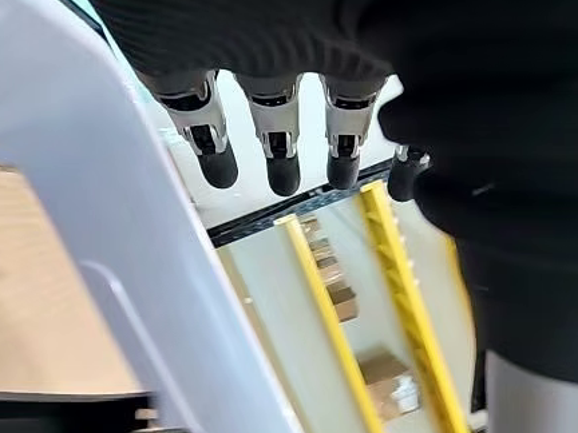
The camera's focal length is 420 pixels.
The picture puts the point at [446, 218] at a depth of 72 mm.
As far as I can tell, the point at [566, 410] is 65 mm from the camera.
Weighing the point at [424, 71] against the point at [301, 46] for camera distance, the nearer is the point at [424, 71].
Between the point at [546, 274] and the point at [577, 146], the distance is 19 mm.
Seen from the camera, the point at [577, 146] lies at a depth of 53 mm.
In this image, the depth of the point at [546, 274] is roughly 60 mm.
